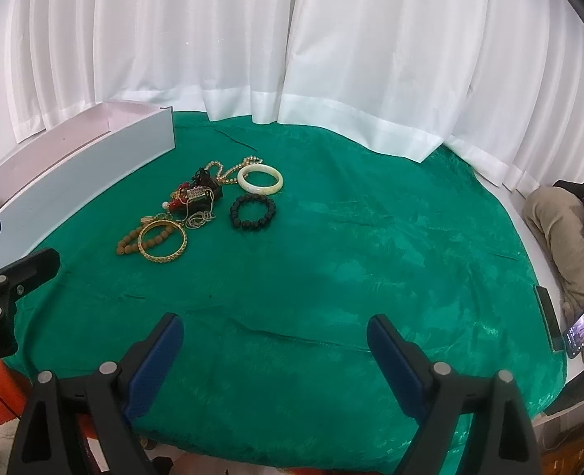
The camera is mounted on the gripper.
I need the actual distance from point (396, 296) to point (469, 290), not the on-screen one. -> It comes to 0.139 meters.
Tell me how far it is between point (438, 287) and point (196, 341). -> Close to 0.311 meters.
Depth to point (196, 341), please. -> Estimated at 0.217 meters.
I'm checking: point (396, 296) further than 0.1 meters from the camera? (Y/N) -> Y.
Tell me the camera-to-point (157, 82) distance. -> Estimated at 0.556 meters.
